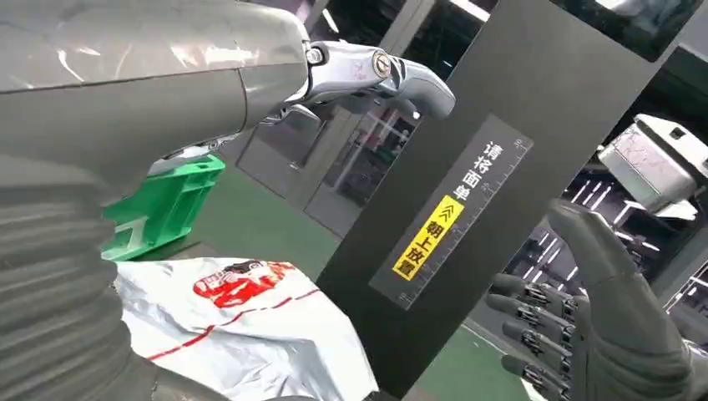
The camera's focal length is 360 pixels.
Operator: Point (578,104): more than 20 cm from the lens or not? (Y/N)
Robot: Y
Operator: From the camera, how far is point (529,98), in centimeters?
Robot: 31.2 cm
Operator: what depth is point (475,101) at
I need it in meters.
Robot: 0.319 m
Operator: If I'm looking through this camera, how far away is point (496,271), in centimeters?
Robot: 33.2 cm
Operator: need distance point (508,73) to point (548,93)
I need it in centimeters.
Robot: 3.8 cm
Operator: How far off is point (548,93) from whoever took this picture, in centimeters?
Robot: 31.0 cm
